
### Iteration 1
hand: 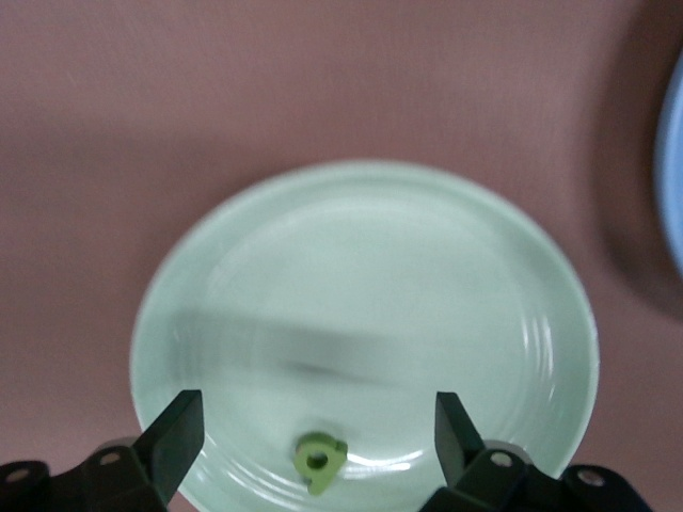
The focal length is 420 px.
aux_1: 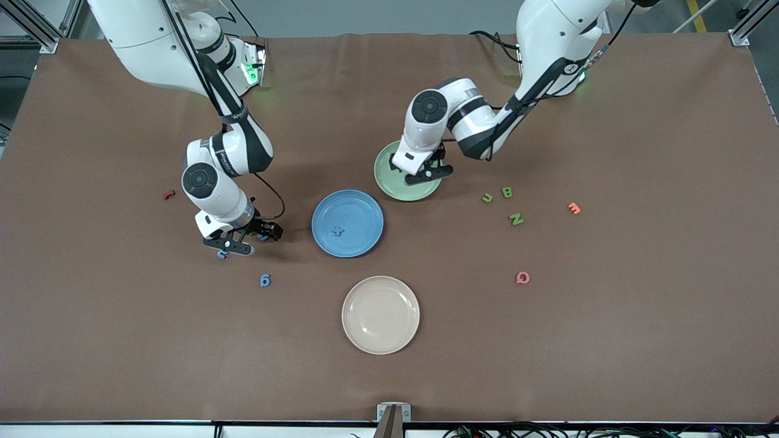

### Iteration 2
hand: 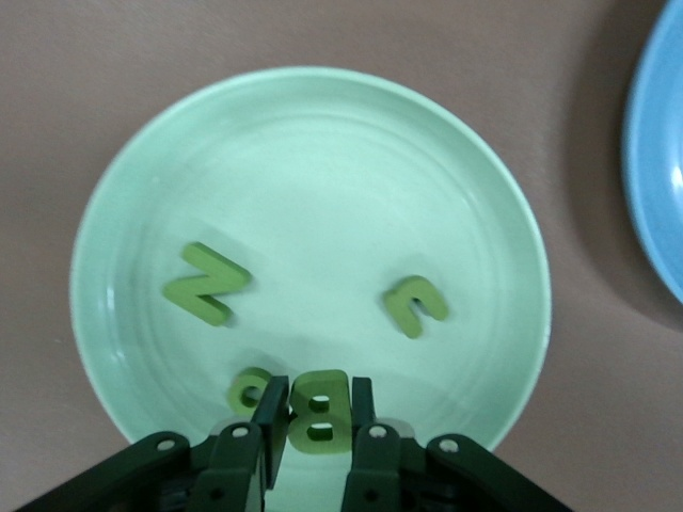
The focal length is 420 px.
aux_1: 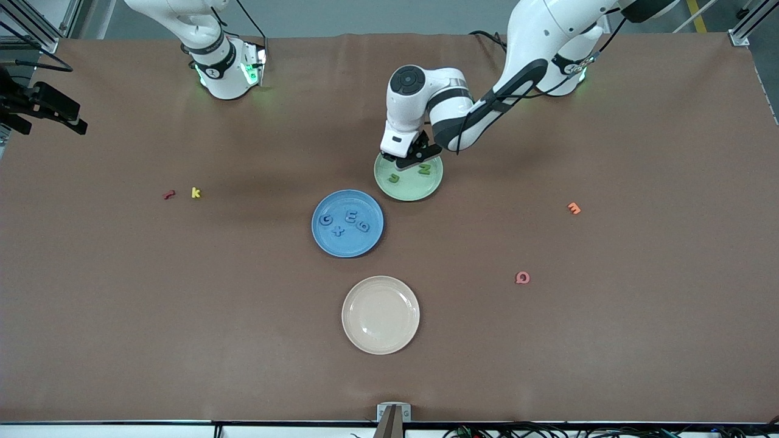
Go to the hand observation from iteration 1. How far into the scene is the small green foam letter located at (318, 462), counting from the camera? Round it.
From where the picture was taken, the small green foam letter located at (318, 462) is about 0.21m away.
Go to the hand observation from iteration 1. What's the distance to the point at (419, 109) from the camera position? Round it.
In camera coordinates, the point at (419, 109) has a depth of 0.17m.
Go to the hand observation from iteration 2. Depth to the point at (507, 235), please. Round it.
The depth at the point at (507, 235) is 0.17m.
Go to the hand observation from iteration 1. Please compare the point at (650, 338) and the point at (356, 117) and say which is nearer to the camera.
Between the point at (650, 338) and the point at (356, 117), the one more in the foreground is the point at (356, 117).
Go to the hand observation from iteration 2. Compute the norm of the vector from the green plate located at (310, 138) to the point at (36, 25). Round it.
Going straight from the green plate located at (310, 138) to the point at (36, 25) covers 0.12m.
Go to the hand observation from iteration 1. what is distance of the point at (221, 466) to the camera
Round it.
The point at (221, 466) appears at a camera distance of 0.20m.
